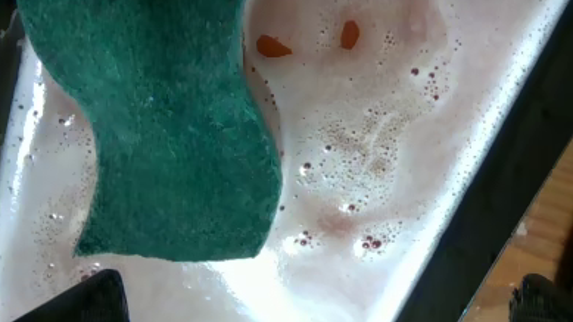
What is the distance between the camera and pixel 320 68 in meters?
0.178

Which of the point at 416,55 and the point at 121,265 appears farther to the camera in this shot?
the point at 121,265

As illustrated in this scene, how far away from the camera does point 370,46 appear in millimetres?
176

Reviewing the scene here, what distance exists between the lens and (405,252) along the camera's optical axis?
0.222 metres

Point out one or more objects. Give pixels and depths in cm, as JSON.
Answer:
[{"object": "green sponge", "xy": [162, 84], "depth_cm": 14.6}]

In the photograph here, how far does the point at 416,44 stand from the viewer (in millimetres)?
178

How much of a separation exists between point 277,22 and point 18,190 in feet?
0.391

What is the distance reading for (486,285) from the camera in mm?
236

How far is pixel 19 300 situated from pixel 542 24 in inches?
9.62

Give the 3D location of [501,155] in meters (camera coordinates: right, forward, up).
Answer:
(0.094, 0.202, 0.003)

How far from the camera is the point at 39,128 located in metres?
0.182

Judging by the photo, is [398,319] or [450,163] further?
[398,319]

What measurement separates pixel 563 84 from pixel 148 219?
17.1 cm

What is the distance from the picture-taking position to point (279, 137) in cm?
18.9

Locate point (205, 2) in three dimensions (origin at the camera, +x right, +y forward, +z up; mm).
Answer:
(-23, 136, 46)

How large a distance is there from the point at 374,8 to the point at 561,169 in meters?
0.118

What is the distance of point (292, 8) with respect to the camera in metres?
0.168

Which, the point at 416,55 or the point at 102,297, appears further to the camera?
the point at 416,55
